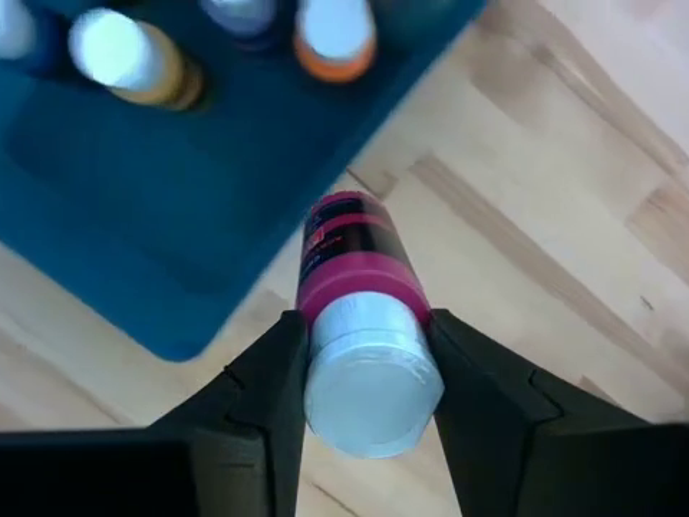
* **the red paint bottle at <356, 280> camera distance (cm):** 10.5
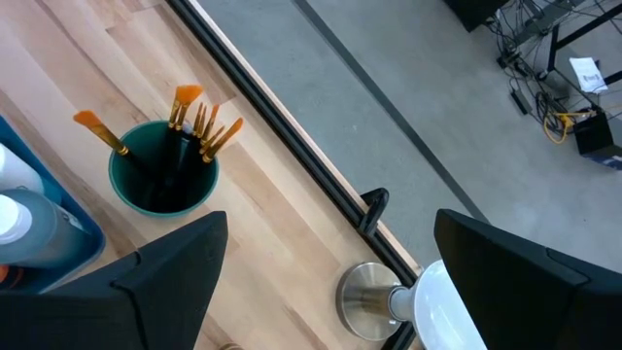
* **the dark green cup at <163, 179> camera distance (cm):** 32.5
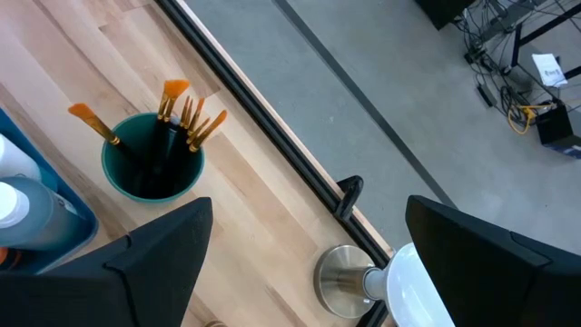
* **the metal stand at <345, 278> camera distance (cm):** 40.8
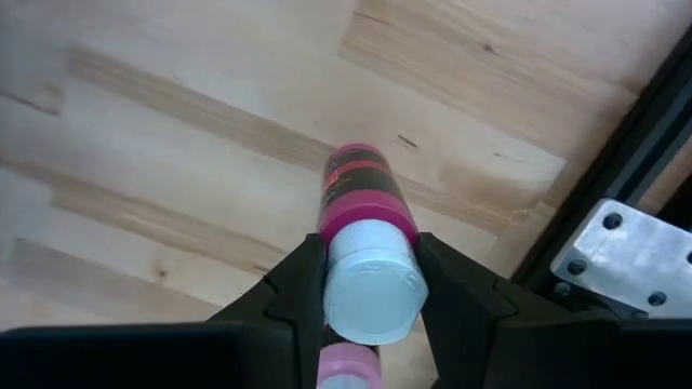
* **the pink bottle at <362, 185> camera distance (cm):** 12.0
